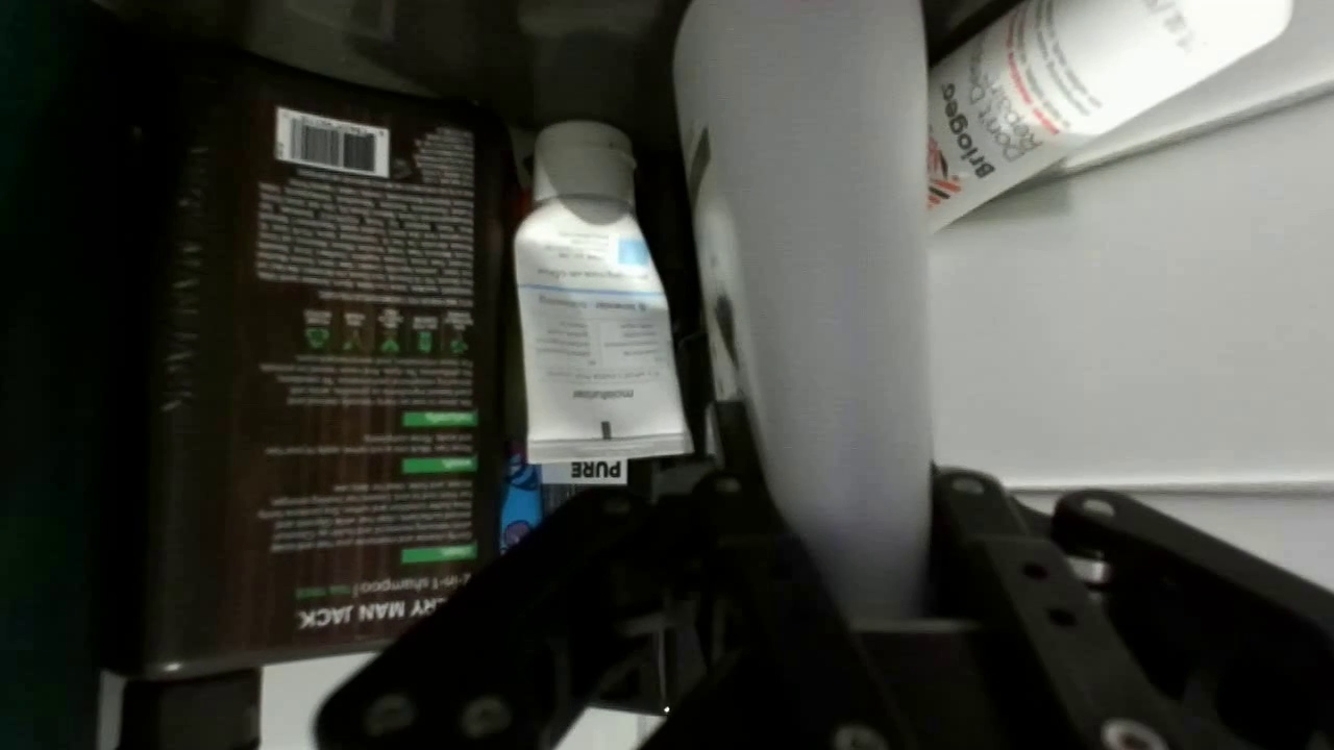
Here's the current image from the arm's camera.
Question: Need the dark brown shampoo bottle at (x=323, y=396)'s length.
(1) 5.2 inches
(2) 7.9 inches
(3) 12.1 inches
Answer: (1)

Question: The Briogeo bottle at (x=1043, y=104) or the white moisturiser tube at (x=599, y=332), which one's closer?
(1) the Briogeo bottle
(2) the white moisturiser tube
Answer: (1)

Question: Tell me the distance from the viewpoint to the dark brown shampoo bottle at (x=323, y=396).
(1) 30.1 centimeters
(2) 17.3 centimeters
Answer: (2)

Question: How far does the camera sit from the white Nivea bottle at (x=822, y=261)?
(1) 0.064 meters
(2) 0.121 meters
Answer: (2)

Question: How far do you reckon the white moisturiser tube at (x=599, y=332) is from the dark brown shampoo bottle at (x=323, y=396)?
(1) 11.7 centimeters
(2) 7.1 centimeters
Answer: (2)

